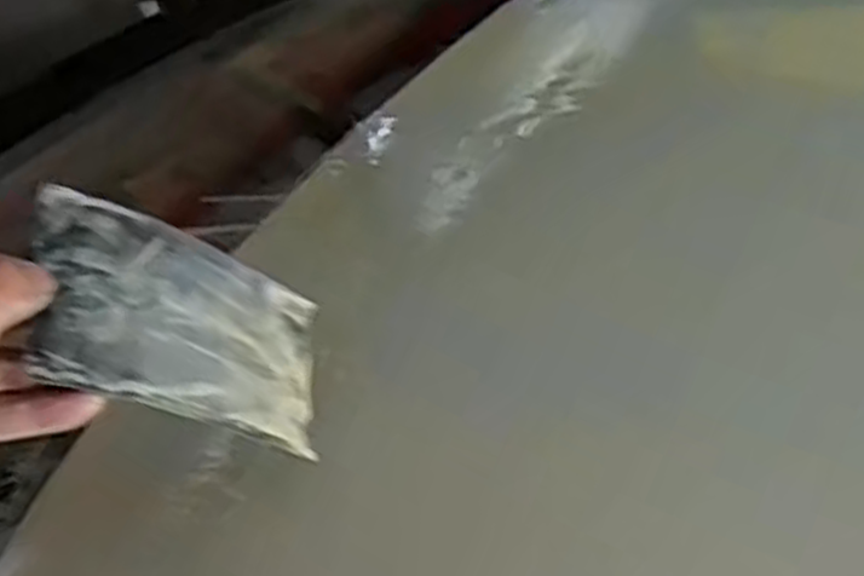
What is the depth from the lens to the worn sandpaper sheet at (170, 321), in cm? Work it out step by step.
Edge pixels: (38, 188), (316, 459)
Real size across the view ≈ 15.4 cm
Size in the image = √((316 − 38)² + (459 − 188)²) = 388 px
Focal length ≈ 950 px
Distance = focal length × real size / size in the image = 950 × 15.4 / 388 = 37.7 cm
